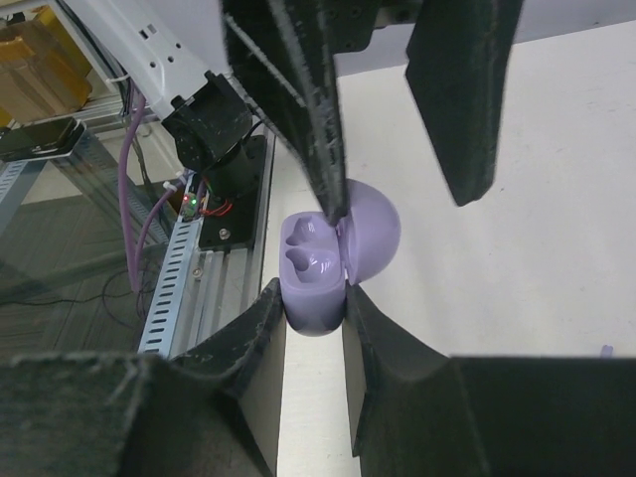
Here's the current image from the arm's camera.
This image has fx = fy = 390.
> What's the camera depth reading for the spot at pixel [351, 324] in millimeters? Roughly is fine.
The spot at pixel [351, 324] sits about 109 millimetres away.
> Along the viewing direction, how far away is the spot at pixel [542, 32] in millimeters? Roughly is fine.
About 657 millimetres from the camera.
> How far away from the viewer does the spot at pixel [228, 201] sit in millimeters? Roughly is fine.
Looks like 494 millimetres.
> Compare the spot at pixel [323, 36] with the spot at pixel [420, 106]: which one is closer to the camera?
Going with the spot at pixel [323, 36].
